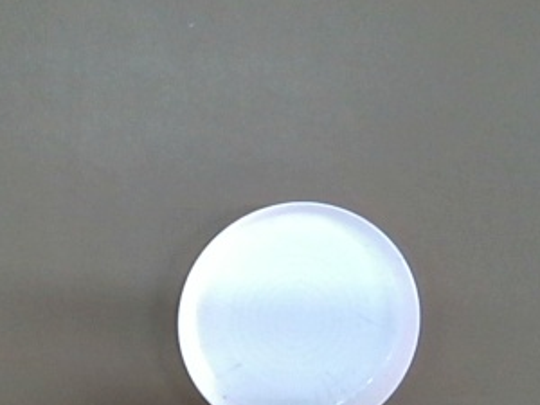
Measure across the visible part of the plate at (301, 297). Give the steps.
Physical span ≈ 18.3 cm
Edge pixels: (179, 320), (418, 320)
Span in pixels = 418 − 179 = 239 px
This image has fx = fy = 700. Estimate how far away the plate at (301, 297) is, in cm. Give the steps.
Depth = focal length × physical span / span in pixels = 700 × 18.3 / 239 = 53.6 cm
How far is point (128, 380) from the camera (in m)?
0.56
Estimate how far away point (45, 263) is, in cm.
54.0
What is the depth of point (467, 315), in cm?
54.9
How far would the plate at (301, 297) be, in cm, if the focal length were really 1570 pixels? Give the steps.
Depth = focal length × physical span / span in pixels = 1570 × 18.3 / 239 = 120.2 cm
